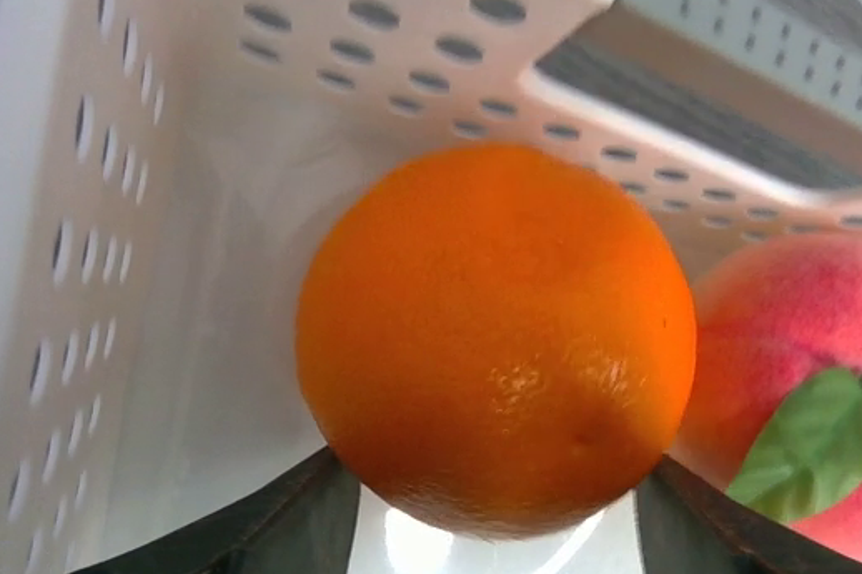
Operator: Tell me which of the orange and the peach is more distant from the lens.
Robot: The peach
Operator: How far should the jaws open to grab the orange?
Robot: 0.071 metres
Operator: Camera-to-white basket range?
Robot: 0.136 metres
